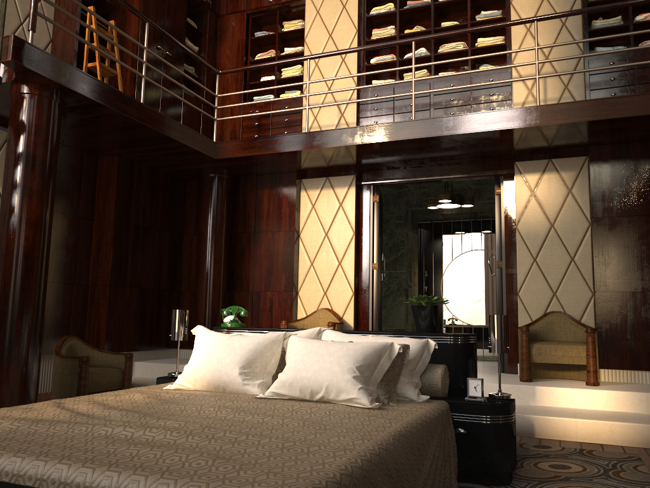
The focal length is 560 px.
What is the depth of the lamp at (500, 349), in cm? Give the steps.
Edges: (500, 315), (500, 399)
Physical size ≈ 40.2 cm
Size in the image = 399 - 315 = 84 px
Distance from the camera = focal length × physical size / size in the image = 560 × 40.2 / 84 = 268.0 cm
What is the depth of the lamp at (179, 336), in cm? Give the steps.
Edges: (180, 309), (176, 377)
Physical size ≈ 40.1 cm
Size in the image = √((180 - 176)² + (377 - 309)²) = 68 px
Distance from the camera = focal length × physical size / size in the image = 560 × 40.1 / 68 = 330.2 cm
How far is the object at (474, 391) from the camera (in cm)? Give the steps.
Edges: (476, 377), (476, 401)
Physical size ≈ 10.7 cm
Size in the image = 401 - 377 = 24 px
Distance from the camera = focal length × physical size / size in the image = 560 × 10.7 / 24 = 249.7 cm
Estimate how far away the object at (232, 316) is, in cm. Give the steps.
Edges: (221, 313), (248, 313)
Physical size ≈ 16.6 cm
Size in the image = 248 - 221 = 27 px
Distance from the camera = focal length × physical size / size in the image = 560 × 16.6 / 27 = 344.3 cm
